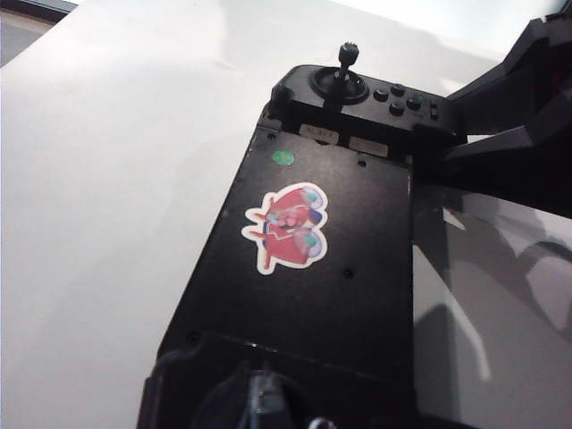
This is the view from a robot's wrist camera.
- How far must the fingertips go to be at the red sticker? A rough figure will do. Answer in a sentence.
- I'd put it at 74 mm.
